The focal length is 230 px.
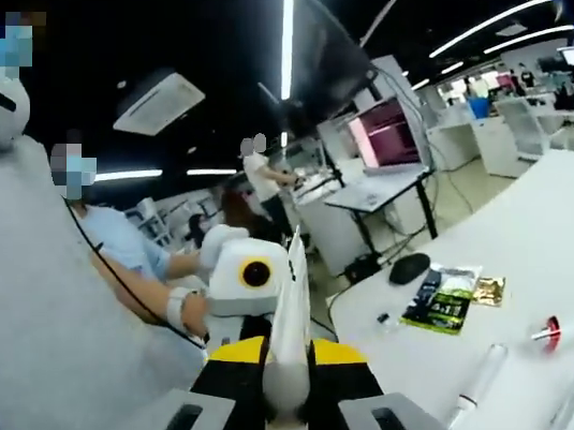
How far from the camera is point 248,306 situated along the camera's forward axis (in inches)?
6.88

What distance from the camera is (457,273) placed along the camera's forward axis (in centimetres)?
32.4

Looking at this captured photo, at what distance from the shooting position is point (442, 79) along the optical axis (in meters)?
3.684

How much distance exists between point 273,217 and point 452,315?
2194 mm

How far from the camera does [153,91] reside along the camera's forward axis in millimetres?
1802

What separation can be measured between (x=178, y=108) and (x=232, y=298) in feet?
9.773

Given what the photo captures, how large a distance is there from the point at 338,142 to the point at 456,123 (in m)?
2.788

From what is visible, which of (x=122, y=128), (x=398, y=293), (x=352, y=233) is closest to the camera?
(x=398, y=293)

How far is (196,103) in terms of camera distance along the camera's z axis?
2537mm

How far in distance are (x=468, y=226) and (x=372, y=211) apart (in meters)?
0.260

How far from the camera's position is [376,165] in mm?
811

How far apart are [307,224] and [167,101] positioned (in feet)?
6.916

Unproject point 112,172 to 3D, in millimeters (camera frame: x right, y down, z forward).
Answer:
(-2925, -806, 2952)

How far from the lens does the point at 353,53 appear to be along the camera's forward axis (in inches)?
16.63

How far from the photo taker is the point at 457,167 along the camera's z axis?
106.91 inches

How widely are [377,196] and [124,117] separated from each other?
2617mm

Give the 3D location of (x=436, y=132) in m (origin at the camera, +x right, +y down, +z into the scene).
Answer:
(2.204, -1.287, 2.701)

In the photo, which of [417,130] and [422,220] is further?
[422,220]

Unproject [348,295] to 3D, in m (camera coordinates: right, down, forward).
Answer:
(0.136, 0.175, 0.465)

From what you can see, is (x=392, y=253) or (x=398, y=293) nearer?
(x=398, y=293)

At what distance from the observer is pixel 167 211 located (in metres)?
4.681

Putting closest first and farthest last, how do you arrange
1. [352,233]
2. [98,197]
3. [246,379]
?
[246,379] → [352,233] → [98,197]

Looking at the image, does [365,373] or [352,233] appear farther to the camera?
[352,233]
